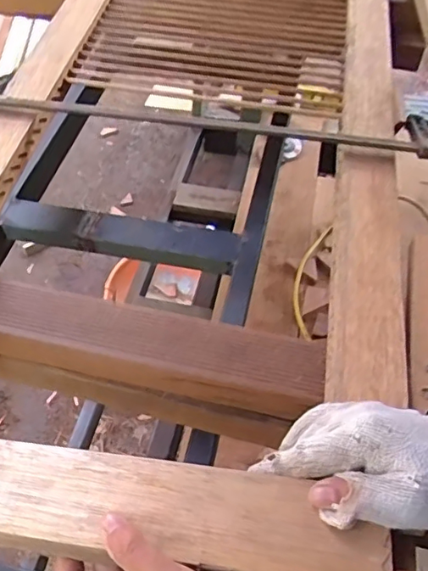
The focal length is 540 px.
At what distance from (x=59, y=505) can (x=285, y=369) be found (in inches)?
9.78

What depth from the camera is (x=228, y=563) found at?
1.056 ft

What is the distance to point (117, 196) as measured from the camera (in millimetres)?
2461

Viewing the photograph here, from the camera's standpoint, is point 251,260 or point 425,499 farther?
point 251,260

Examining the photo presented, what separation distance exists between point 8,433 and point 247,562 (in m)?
1.59

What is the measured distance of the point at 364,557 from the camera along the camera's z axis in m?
0.33

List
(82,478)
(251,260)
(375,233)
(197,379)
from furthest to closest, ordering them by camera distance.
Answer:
1. (251,260)
2. (375,233)
3. (197,379)
4. (82,478)

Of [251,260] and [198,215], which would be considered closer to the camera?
[251,260]

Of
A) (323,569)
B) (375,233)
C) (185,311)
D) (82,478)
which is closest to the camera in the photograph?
(323,569)

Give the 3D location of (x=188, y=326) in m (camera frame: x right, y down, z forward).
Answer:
(-0.027, 0.043, 0.548)

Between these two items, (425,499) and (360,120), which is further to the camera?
(360,120)

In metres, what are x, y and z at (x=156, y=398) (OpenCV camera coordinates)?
(-0.059, 0.116, 0.535)

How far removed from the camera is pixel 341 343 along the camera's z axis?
490mm

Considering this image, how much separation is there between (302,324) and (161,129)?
1.83m

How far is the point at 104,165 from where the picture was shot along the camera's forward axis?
104.71 inches

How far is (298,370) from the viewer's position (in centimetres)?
51.0

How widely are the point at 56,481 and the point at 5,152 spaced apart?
1.365 ft

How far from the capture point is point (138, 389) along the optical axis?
1.759 ft

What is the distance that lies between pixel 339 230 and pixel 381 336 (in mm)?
143

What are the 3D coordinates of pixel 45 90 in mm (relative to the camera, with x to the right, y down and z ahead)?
(-230, -257, 761)

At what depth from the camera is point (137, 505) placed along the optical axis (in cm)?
34.6

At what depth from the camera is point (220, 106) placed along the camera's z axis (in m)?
1.33

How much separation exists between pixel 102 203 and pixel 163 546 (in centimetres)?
223.5
